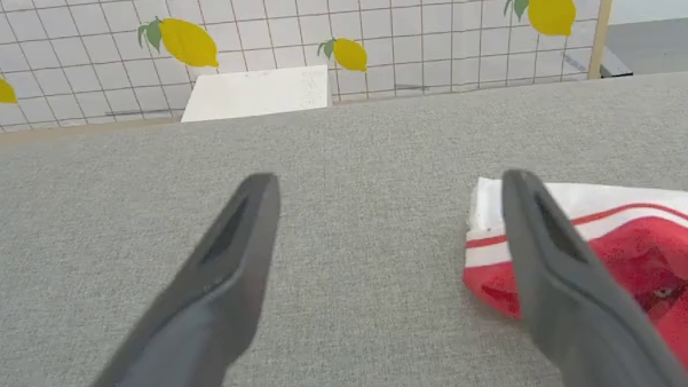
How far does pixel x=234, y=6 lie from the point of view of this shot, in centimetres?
About 86 centimetres from the camera.
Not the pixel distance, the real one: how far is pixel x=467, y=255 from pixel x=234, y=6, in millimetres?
That's roughly 714 millimetres.
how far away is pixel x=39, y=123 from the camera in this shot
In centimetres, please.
About 99 centimetres.
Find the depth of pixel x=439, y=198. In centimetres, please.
32 centimetres.
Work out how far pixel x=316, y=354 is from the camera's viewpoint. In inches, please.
Approximately 10 inches.
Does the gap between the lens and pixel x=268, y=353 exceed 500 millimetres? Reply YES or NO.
NO
